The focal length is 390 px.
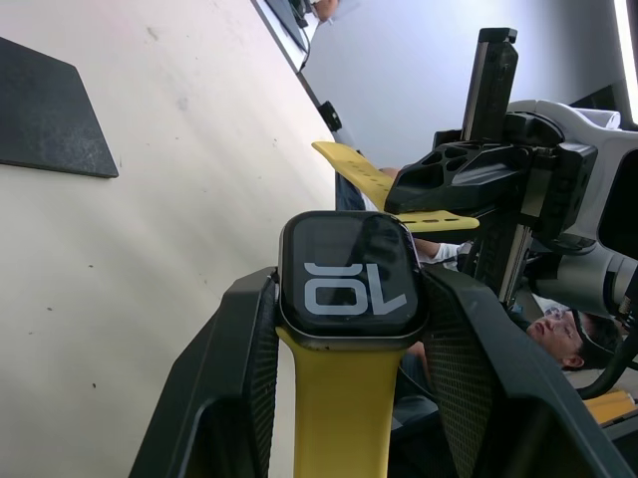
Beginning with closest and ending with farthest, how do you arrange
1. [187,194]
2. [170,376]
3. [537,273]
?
[170,376]
[187,194]
[537,273]

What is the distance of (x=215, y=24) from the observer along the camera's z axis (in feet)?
1.382

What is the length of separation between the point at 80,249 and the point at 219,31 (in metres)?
0.356

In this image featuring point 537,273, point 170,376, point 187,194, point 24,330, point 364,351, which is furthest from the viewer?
point 537,273

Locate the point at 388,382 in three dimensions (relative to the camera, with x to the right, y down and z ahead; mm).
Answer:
(17, 33, 91)

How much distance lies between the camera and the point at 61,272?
0.143m

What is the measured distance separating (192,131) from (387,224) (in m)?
0.214

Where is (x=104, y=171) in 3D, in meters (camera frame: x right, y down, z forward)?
(-0.098, -0.032, 0.181)

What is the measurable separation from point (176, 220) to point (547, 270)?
0.281 m

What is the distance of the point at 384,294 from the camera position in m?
0.089

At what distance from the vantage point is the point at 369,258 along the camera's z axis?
0.316ft

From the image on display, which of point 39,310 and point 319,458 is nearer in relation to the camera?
point 319,458

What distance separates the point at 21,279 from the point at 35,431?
1.91 inches

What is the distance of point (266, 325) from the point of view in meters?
0.080

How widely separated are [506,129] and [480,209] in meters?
0.048

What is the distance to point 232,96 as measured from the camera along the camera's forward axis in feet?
1.221

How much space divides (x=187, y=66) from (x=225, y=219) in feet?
0.471

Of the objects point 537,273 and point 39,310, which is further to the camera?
point 537,273

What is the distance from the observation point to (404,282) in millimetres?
92

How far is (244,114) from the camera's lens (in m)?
0.382

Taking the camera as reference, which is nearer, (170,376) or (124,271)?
(170,376)

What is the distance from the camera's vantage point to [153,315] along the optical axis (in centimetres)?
17.1

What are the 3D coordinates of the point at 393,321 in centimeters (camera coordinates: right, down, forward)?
(1.7, 1.7, 8.4)
